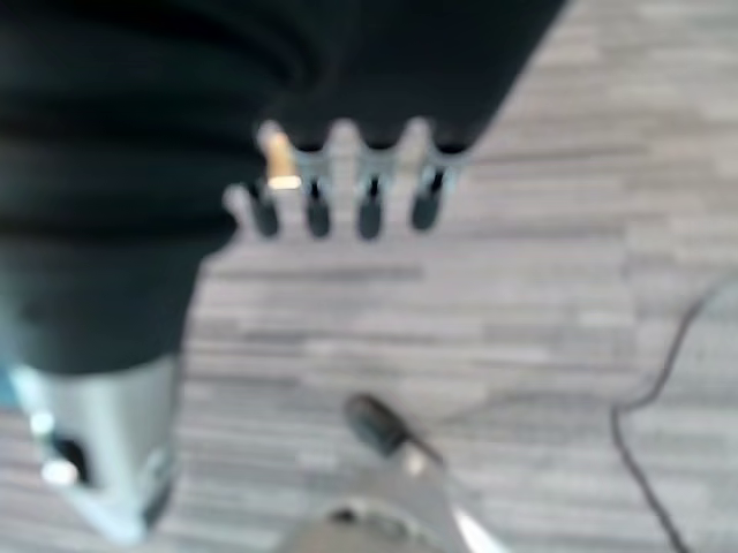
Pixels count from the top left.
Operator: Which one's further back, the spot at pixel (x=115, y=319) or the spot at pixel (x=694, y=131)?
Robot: the spot at pixel (x=694, y=131)
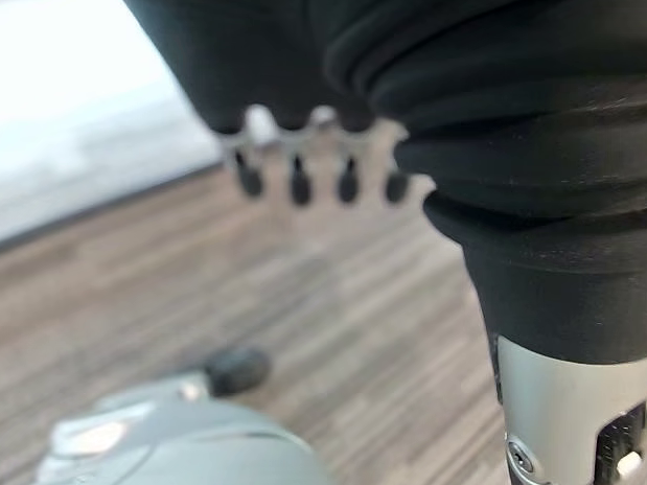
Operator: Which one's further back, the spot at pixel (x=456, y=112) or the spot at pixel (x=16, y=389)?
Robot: the spot at pixel (x=16, y=389)
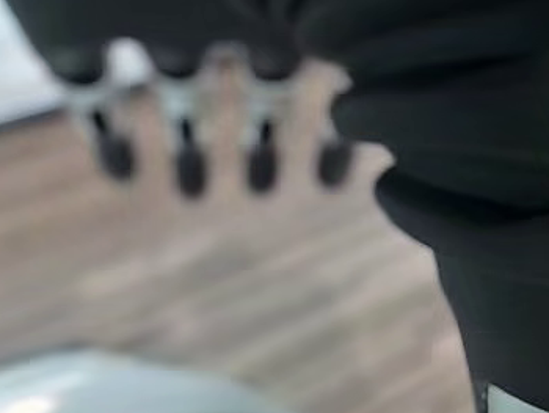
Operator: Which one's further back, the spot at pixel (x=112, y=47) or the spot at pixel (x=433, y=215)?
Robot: the spot at pixel (x=112, y=47)
